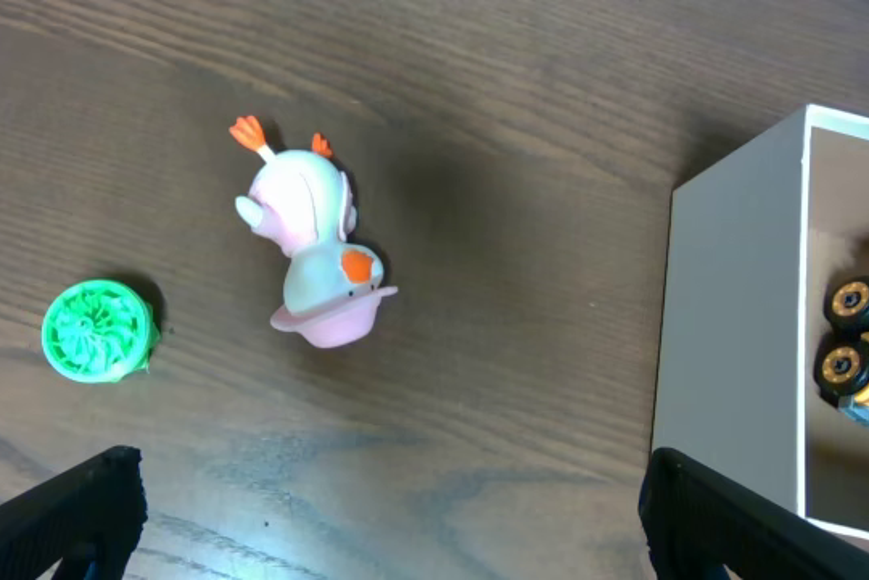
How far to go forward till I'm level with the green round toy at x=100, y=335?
15.0 cm

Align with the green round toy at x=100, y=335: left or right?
left

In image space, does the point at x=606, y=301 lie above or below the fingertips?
above

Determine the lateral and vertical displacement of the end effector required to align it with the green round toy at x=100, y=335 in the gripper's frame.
14.0 cm to the left, 6.1 cm down

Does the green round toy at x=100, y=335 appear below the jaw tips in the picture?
no

